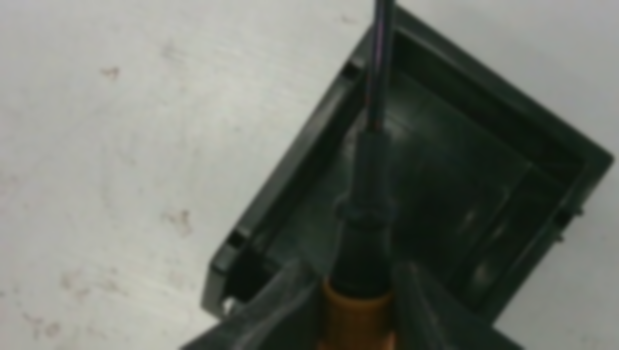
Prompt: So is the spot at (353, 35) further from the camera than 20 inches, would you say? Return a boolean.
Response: false

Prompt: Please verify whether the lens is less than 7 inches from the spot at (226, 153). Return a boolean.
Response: false

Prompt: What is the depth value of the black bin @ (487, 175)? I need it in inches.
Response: 11.6 inches

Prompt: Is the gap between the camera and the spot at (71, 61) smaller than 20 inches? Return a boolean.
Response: true

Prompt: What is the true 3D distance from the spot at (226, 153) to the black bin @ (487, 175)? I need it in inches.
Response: 6.0 inches

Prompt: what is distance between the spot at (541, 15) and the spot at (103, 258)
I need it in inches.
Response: 11.5 inches

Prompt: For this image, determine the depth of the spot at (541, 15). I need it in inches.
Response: 11.4 inches

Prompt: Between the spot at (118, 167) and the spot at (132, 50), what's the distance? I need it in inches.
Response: 2.7 inches

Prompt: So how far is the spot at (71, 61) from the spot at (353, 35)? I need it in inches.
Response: 6.5 inches

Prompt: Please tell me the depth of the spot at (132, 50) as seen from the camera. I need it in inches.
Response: 12.8 inches

